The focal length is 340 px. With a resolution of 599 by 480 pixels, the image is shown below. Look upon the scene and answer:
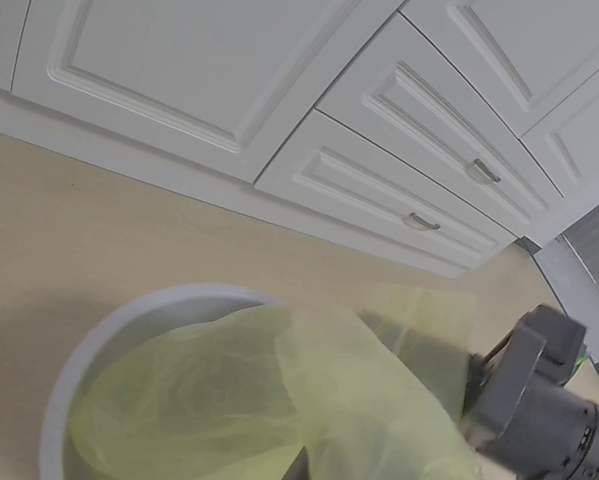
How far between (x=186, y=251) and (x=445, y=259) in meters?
0.72

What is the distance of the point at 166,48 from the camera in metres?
0.39

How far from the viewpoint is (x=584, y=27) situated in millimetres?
394

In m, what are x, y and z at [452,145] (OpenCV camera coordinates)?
(0.281, -0.178, 0.581)

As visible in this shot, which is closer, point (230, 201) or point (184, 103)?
point (184, 103)

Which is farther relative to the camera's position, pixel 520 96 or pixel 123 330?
pixel 520 96

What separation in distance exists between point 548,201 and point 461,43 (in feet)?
1.97

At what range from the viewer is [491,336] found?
1.01 meters

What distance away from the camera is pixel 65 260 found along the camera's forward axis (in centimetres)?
41.4

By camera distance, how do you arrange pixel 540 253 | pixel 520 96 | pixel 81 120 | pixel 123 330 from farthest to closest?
pixel 540 253 > pixel 520 96 > pixel 81 120 > pixel 123 330

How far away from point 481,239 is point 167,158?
812 mm

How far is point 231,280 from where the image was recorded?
0.56m

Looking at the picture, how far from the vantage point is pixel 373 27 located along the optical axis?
1.315 feet

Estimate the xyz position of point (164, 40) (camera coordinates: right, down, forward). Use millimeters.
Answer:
(-176, -245, 386)

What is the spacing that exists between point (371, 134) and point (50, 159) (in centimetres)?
51.5

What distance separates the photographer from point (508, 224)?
0.84 metres

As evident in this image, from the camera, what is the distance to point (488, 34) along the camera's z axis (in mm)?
415

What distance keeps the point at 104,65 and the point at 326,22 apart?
0.29 m

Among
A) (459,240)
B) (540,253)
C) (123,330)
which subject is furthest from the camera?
(540,253)

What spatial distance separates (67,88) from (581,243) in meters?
6.53

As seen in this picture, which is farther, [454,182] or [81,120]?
[454,182]

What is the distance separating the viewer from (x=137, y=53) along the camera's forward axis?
15.39 inches

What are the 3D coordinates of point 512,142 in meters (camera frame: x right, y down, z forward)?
(0.427, -0.201, 0.595)
